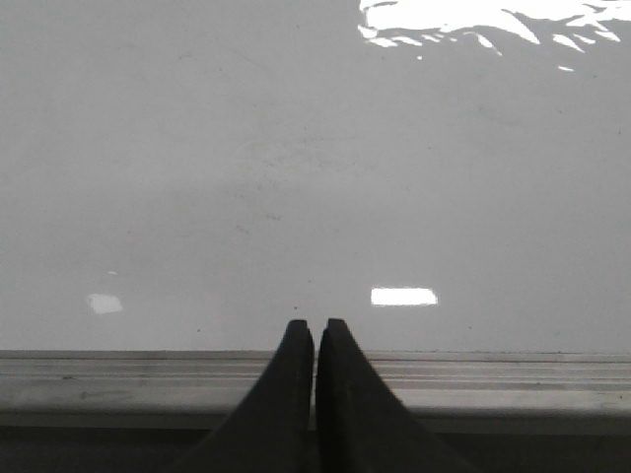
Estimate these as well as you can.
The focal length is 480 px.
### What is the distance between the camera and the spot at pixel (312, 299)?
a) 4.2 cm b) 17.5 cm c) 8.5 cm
b) 17.5 cm

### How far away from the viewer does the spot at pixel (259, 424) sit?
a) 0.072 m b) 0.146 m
a) 0.072 m

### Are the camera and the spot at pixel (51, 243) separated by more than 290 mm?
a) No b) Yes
a) No

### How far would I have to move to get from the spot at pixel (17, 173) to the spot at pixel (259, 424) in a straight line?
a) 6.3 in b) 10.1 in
a) 6.3 in

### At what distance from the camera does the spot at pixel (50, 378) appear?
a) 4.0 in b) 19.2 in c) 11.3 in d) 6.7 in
d) 6.7 in

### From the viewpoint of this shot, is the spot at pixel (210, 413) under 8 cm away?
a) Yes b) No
b) No

